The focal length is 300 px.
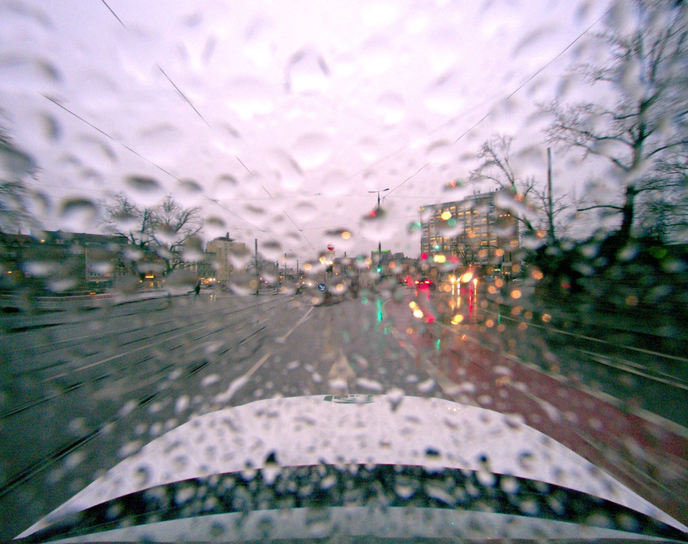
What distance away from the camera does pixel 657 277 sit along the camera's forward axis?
35.9 ft

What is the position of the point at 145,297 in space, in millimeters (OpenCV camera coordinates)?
(-22294, 2807, 33982)

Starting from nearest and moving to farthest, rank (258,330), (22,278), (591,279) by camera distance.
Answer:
1. (258,330)
2. (591,279)
3. (22,278)

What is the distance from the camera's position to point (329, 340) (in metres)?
18.5

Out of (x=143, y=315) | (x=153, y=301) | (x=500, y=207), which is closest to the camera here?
(x=143, y=315)

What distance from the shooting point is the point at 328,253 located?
23.4 m

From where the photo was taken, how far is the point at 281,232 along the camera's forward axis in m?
22.7

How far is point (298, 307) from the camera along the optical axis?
18.8 meters

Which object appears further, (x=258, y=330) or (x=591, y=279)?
(x=591, y=279)

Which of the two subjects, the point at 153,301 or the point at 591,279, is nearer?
the point at 591,279

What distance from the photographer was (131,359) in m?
6.36

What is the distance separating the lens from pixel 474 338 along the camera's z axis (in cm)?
804

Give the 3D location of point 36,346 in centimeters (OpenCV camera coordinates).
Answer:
(-2253, 541, 2213)

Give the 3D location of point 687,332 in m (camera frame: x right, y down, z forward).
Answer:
(9.06, 1.58, 7.95)

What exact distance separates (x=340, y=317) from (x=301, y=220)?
8.32 meters

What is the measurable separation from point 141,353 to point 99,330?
2268 centimetres

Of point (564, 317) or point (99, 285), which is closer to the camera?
point (564, 317)

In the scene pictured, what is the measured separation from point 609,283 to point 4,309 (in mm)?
36802

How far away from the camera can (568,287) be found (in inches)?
623

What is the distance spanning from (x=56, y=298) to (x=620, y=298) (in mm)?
34913

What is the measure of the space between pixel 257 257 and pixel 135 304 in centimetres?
1460

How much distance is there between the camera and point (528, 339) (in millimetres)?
7781

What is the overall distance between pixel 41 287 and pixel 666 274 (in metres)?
36.0
